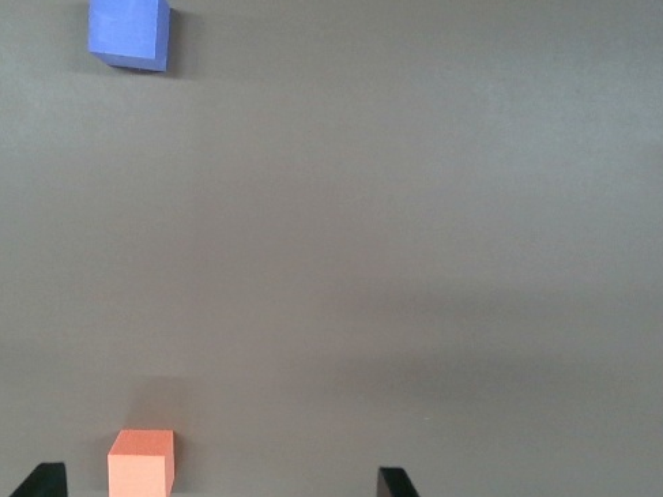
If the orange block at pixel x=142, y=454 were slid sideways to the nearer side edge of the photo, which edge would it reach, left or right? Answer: Left.
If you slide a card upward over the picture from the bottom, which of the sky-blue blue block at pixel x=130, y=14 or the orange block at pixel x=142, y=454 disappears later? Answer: The sky-blue blue block.
